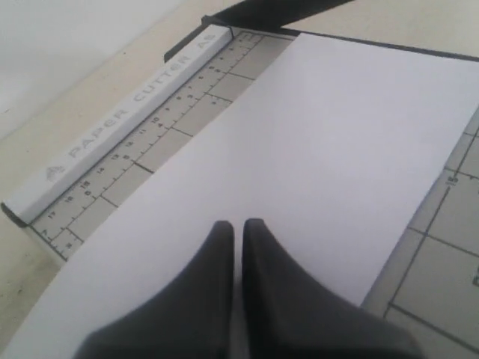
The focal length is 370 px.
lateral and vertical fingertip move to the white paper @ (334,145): 41 millimeters right / 22 millimeters up
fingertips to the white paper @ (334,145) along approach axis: 55 millimeters
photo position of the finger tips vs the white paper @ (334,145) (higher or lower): lower
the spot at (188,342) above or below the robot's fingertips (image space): below
